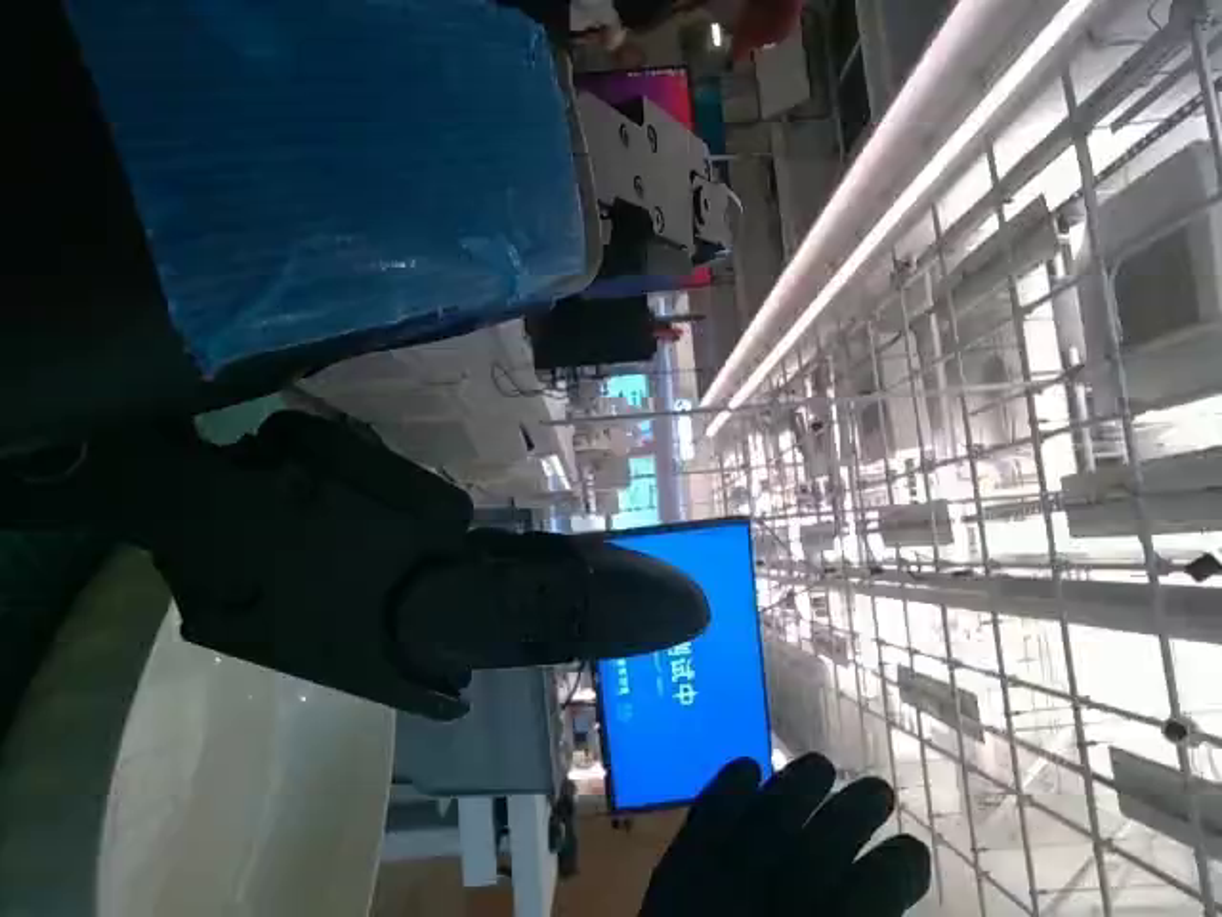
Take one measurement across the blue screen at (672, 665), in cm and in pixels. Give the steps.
Actual size: about 31.5 cm
Opposite edges: (596, 672), (762, 659)
Apparent size = sqrt((762 - 596)^2 + (672 - 659)^2) = 167 px
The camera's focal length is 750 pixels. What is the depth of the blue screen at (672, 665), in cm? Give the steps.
Depth = focal length * actual size / apparent size = 750 * 31.5 / 167 = 141.5 cm
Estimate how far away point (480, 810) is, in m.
1.159
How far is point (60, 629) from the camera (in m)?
0.235
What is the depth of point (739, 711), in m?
1.413
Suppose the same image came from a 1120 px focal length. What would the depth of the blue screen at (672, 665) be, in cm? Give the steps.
Depth = focal length * actual size / apparent size = 1120 * 31.5 / 167 = 211.3 cm
